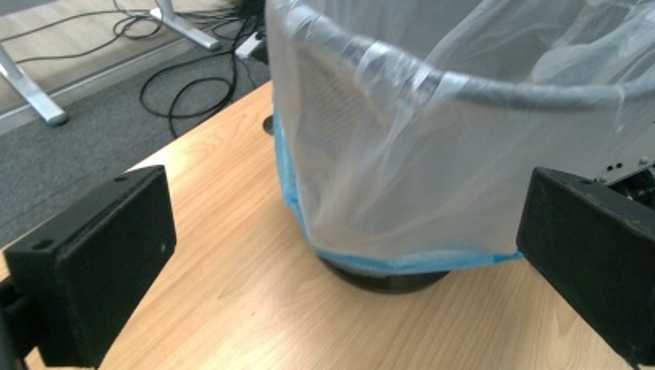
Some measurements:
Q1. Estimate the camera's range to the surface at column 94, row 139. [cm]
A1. about 130 centimeters

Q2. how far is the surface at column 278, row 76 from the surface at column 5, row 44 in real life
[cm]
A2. about 214 centimeters

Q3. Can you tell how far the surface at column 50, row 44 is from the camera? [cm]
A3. about 166 centimeters

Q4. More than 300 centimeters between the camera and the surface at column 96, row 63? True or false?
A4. false

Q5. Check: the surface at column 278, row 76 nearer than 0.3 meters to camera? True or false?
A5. true

